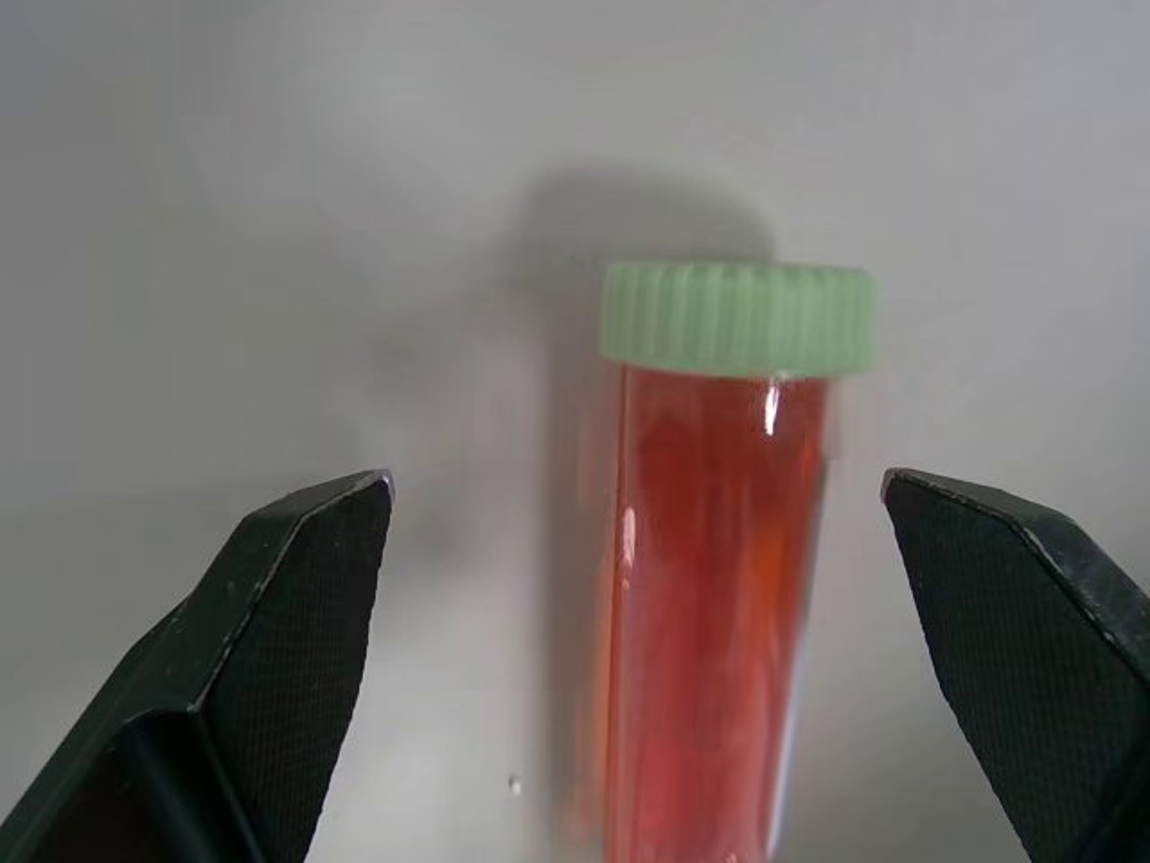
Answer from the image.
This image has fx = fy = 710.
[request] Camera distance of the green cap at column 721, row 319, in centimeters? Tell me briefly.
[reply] The estimated depth of the green cap at column 721, row 319 from the camera is 9cm.
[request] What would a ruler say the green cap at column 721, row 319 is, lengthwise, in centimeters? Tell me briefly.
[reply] The physical length of the green cap at column 721, row 319 comes to roughly 4cm.
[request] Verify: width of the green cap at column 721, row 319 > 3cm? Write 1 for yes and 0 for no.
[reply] 0
